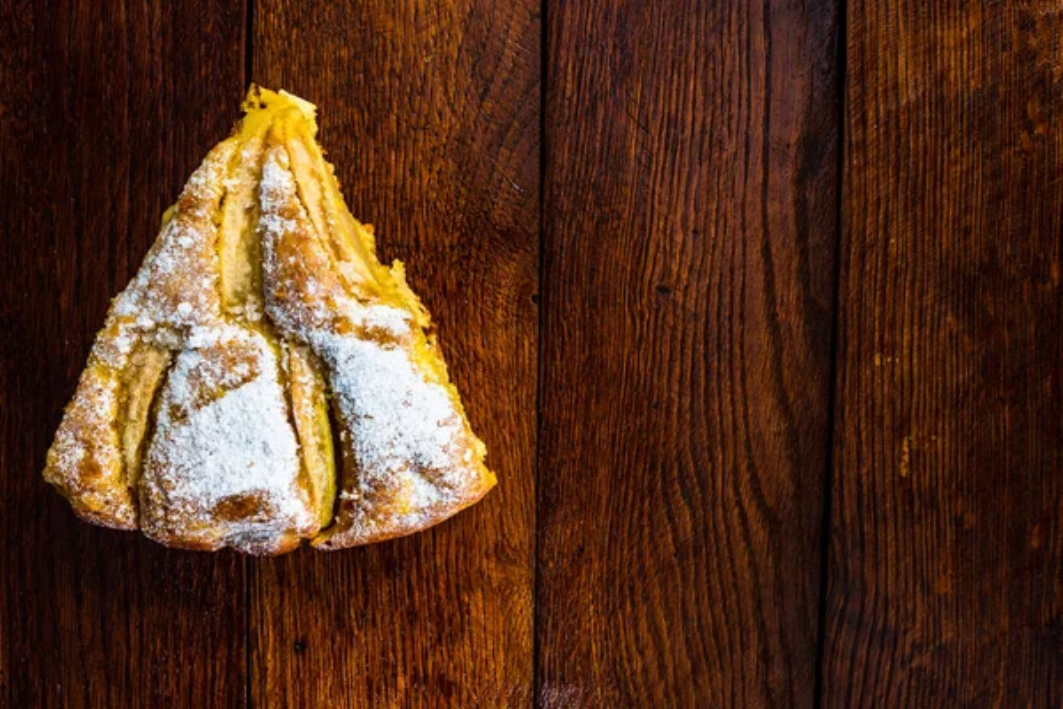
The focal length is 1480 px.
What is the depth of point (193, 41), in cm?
42.6
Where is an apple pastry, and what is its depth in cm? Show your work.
Pixel: (268, 371)
Edge pixels: (254, 87), (271, 552)
Span in pixels = sqrt((271 - 254)^2 + (552 - 87)^2) = 465 px
Actual span ≈ 12.0 cm
Depth = focal length * actual span / span in pixels = 1480 * 12.0 / 465 = 38.2 cm
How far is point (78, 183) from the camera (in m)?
0.428
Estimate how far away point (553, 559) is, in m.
0.435
